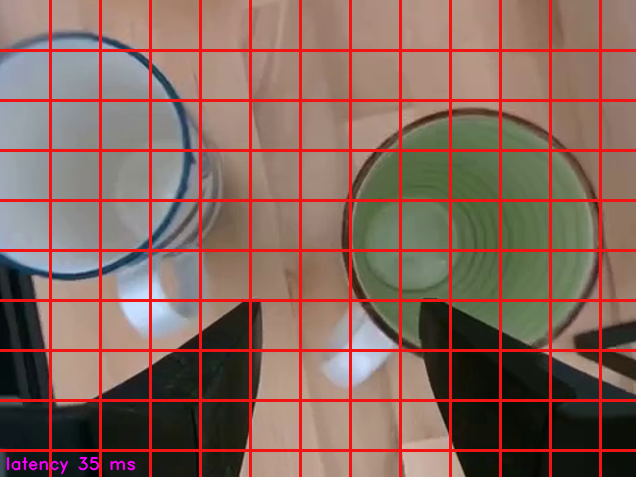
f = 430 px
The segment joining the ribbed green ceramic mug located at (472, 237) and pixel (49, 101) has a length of 20.0 cm.
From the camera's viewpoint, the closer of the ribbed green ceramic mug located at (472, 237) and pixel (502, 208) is pixel (502, 208).
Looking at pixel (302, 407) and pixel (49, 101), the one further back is pixel (302, 407).
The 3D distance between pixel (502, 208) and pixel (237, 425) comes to 15.4 cm.
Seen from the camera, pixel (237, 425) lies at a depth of 8.0 cm.
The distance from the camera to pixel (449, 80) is 25.1 cm.
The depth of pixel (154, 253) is 15.3 cm.
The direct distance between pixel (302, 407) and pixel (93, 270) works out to 15.0 cm.
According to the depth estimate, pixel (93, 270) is 14.3 cm from the camera.
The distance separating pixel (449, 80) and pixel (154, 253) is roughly 19.2 cm.
